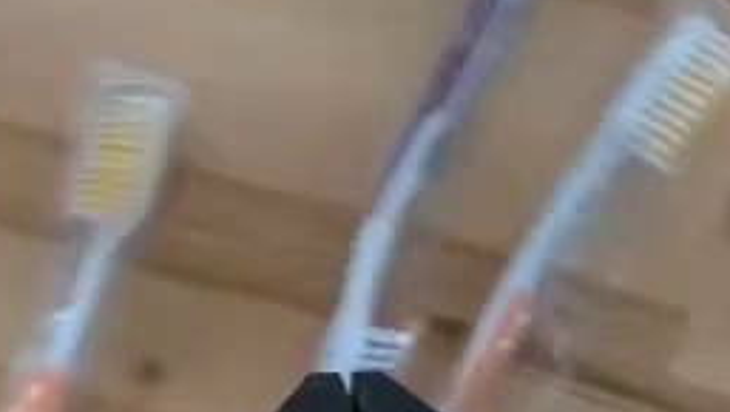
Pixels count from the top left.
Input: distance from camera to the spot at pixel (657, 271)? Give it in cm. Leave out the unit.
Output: 20.4
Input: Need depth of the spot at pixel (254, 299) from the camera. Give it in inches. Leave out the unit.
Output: 8.1
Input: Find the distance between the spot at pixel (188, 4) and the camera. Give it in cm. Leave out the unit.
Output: 20.2
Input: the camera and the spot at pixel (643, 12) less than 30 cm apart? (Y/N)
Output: Y
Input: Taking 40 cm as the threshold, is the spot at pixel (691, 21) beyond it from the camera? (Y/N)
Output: N
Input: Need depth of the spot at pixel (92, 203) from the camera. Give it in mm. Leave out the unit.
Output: 203
